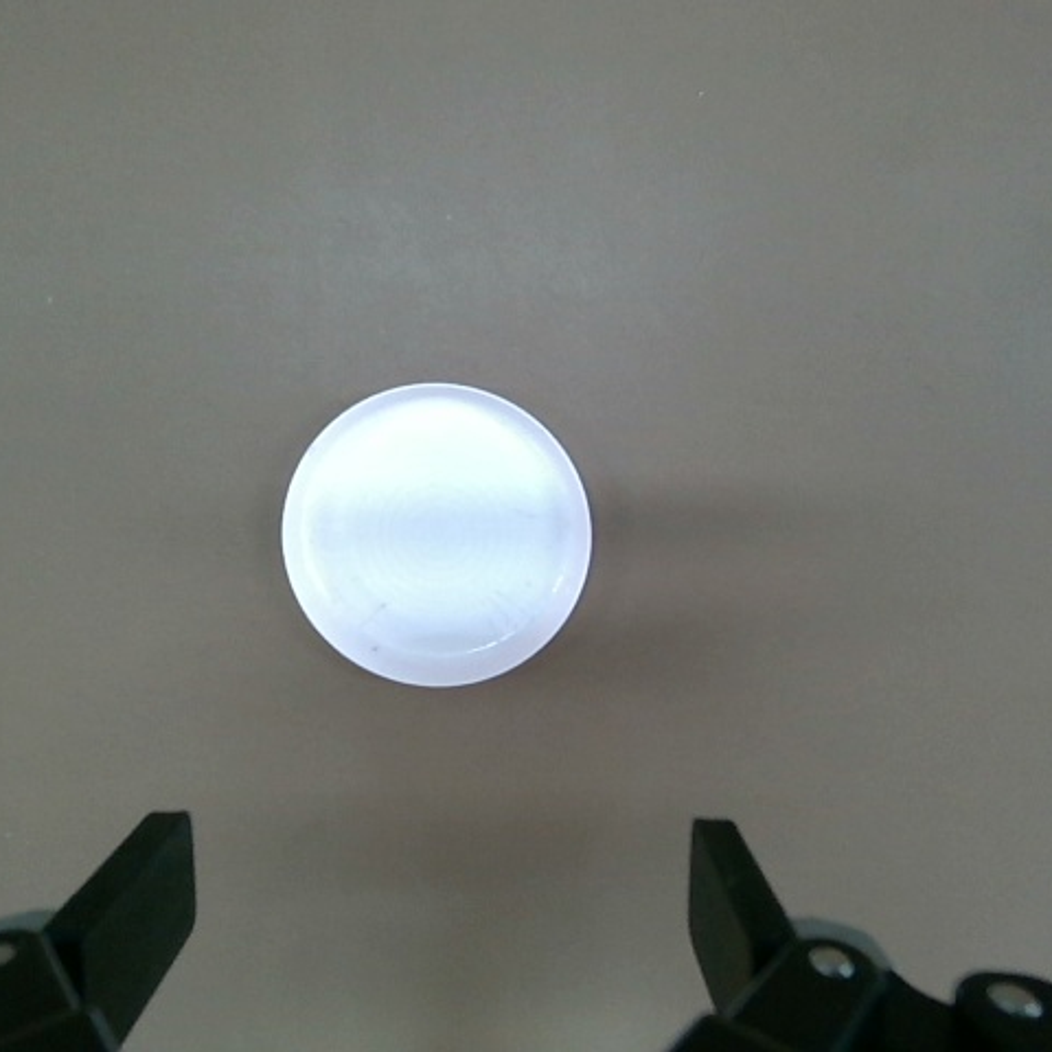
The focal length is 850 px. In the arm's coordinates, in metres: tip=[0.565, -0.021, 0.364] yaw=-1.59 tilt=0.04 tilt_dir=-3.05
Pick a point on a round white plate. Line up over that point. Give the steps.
Round white plate: at (435, 524)
Where the gripper would land: (479, 539)
Gap right in the picture ≈ -0.027 m
Gap up in the picture ≈ 0.009 m
Picture right, in the arm's axes = (cos(yaw), sin(yaw)) = (cos(-1.59), sin(-1.59)) = (-0.019, -1.000)
Picture up, in the arm's axes = (-sin(yaw), cos(yaw)) = (1.000, -0.019)
Move = gap right × picture right + gap up × picture up = -0.027 × (-0.019, -1.000) + 0.009 × (1.000, -0.019) = (0.010, 0.027) m
New position = tip + move = (0.565, -0.021) + (0.010, 0.027) = (0.575, 0.006) m
Distance to move = √(0.010² + 0.027²) = 0.029 m
Lined up already (within 0.02 m)? 0.029 ≥ 0.02, so no
